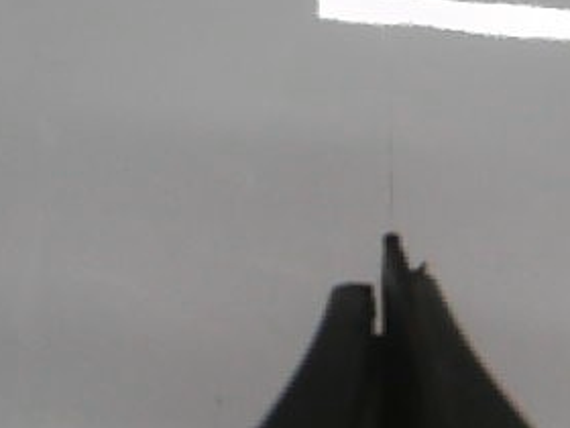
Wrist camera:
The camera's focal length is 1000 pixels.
The camera sees the point at (125, 363) at a depth of 32.2 cm.
The point at (125, 363) and the point at (283, 378) are 5.0 cm apart.
Measured from the camera, the farther of the point at (426, 194) and the point at (452, 414) is the point at (426, 194).
The point at (283, 378) sits 31.1 cm from the camera.
The 3D distance between the point at (516, 373) and the point at (426, 194) comes to 6.0 cm.
In this image, the depth of the point at (387, 422) is roughly 9.2 cm.
